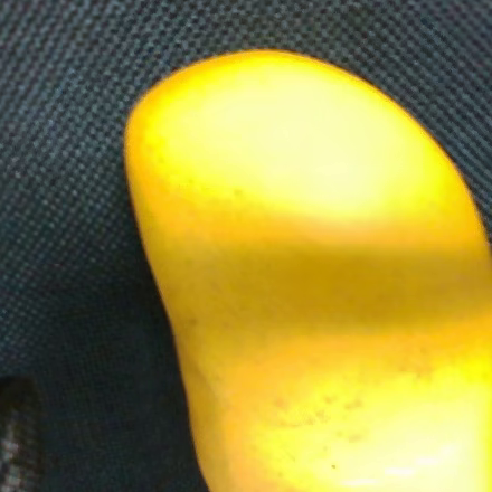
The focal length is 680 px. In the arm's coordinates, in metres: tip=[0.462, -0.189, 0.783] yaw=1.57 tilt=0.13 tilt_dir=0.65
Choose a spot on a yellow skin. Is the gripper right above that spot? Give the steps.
Yellow skin: at (315, 243)
Going straight down, the gripper lands at: (293, 416)
Gap right in the image ~ 0.001 m
Gap up in the image ~ 0.037 m
Image right, in the arm's axes = (cos(yaw), sin(yaw)) = (cos(1.57), sin(1.57)) = (0.001, 1.000)
Image up, in the arm's axes = (-sin(yaw), cos(yaw)) = (-1.000, 0.001)
Move = gap right * image right + gap up * image up = 0.001 * (0.001, 1.000) + 0.037 * (-1.000, 0.001) = (-0.037, 0.001) m
Target = tip + move = (0.462, -0.189) + (-0.037, 0.001) = (0.425, -0.188) m
Length of the move = sqrt((-0.037)**2 + 0.001**2) = 0.037 m
Lined up (within 0.02 m)? 0.037 >= 0.02, so no
